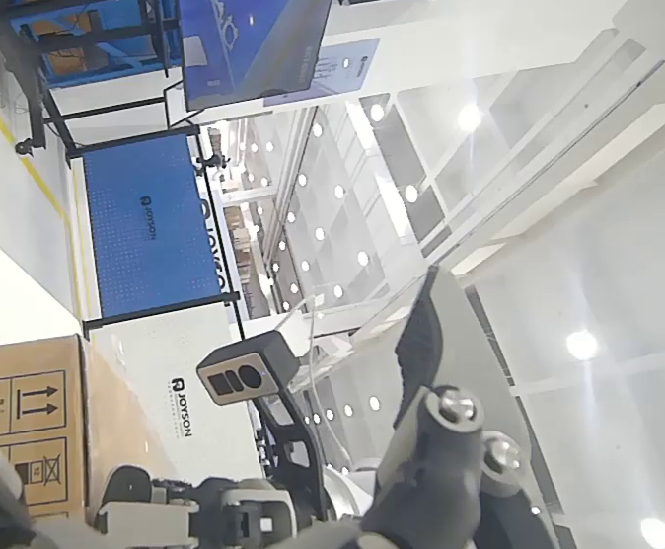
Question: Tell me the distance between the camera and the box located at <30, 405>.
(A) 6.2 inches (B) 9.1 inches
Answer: B

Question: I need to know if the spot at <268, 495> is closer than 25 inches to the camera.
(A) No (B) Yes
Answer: B

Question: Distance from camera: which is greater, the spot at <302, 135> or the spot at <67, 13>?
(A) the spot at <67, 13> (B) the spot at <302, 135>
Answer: B

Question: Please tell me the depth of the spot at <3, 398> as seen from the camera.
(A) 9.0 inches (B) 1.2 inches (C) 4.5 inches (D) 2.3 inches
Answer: A

